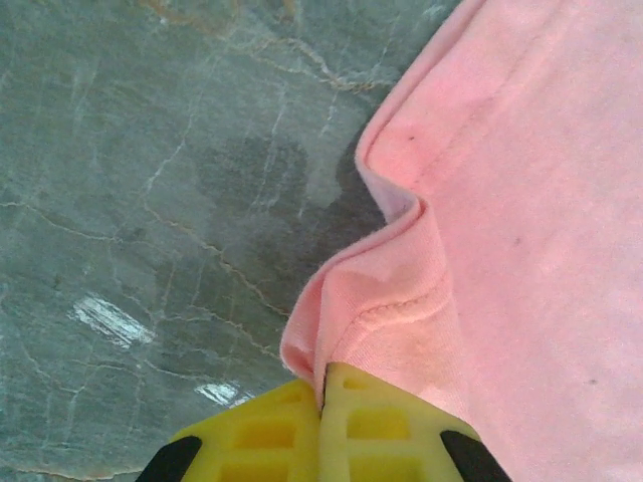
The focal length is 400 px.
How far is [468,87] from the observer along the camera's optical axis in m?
0.105

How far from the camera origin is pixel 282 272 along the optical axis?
4.32 inches

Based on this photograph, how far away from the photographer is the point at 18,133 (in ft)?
0.309

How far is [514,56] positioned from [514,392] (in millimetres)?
99

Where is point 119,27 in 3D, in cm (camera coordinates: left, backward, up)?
(4.7, -9.4, 5.2)

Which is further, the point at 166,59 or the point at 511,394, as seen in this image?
the point at 511,394

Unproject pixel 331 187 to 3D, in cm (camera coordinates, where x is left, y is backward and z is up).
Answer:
(-0.4, -10.8, 1.5)

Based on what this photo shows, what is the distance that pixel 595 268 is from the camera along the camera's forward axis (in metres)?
0.120

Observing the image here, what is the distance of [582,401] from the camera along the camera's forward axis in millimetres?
127

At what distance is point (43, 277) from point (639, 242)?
0.171m

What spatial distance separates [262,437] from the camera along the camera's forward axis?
0.072 m

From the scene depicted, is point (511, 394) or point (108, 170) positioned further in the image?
point (511, 394)

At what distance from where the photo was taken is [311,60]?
10.2 cm

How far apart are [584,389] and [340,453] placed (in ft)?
0.356

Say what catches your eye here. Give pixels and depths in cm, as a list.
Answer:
- pink hem (382, 301): 10.4 cm

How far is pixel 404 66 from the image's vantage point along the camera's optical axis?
0.348 ft
